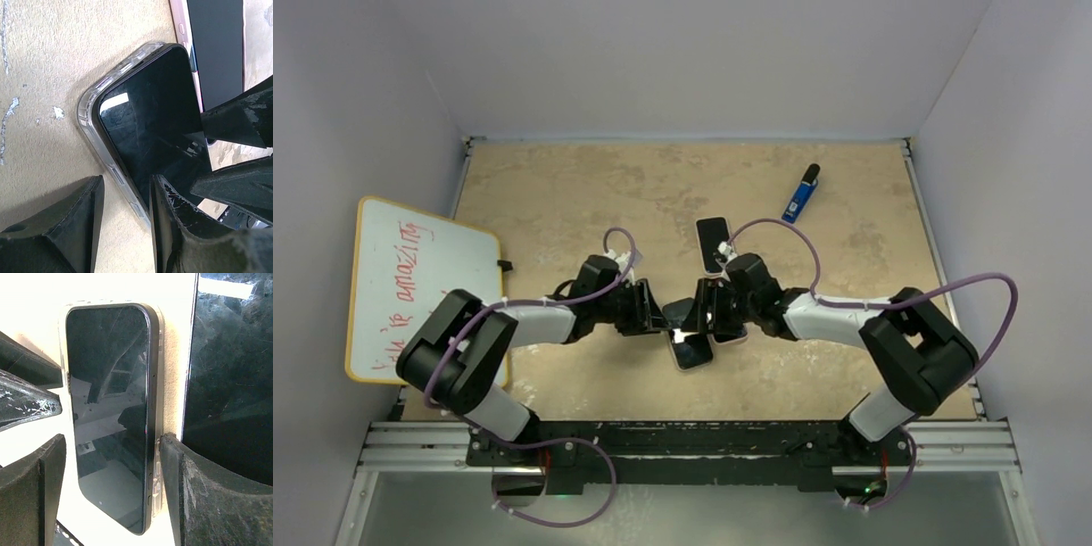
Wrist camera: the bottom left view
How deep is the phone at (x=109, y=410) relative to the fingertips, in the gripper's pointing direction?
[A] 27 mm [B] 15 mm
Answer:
B
